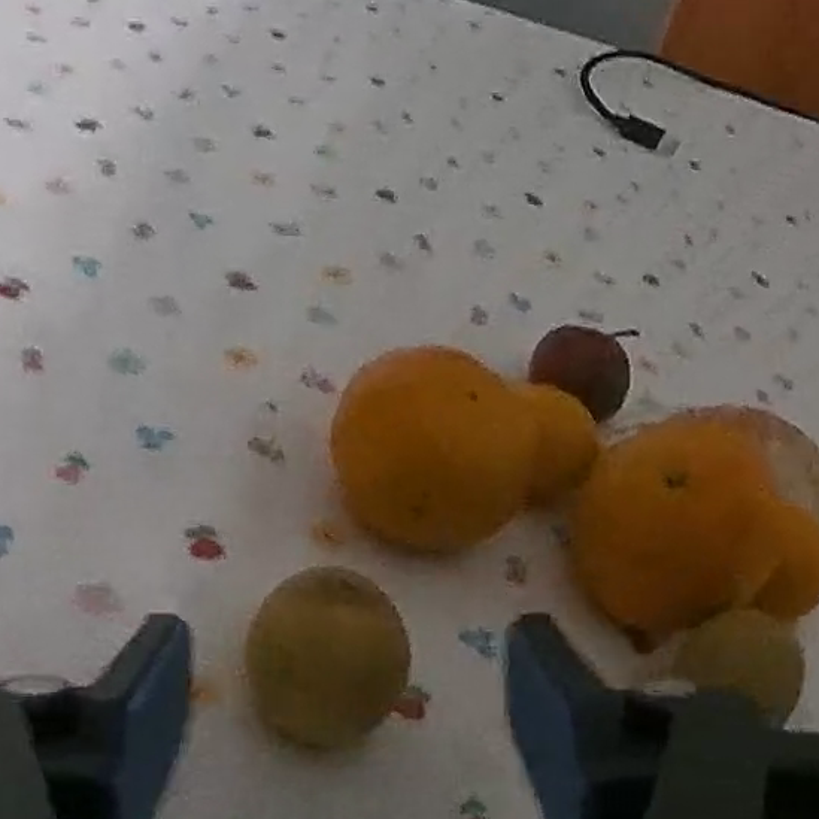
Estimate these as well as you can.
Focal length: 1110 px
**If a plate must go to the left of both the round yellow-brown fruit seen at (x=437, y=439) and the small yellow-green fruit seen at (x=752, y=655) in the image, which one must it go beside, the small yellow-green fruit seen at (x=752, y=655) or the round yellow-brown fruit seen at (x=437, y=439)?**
the round yellow-brown fruit

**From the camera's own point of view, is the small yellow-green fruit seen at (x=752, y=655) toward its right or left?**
right

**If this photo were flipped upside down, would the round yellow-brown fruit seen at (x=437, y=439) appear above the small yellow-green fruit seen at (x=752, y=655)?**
no

